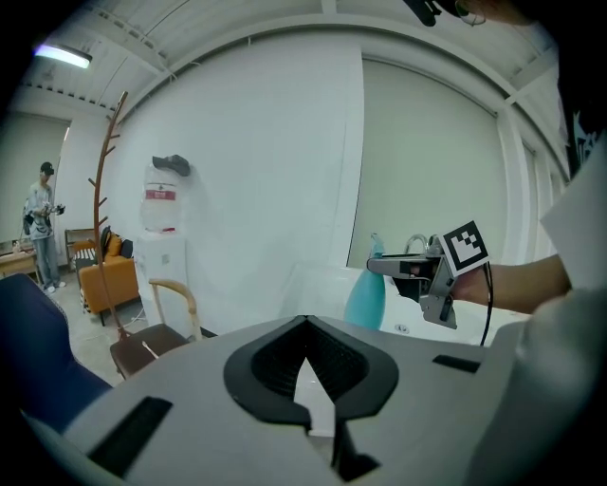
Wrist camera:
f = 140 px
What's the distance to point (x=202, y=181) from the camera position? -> 78.2 centimetres
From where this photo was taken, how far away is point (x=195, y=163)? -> 77.9 centimetres
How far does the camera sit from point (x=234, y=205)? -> 76.1 centimetres
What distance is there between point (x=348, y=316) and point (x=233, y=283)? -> 77.6 centimetres
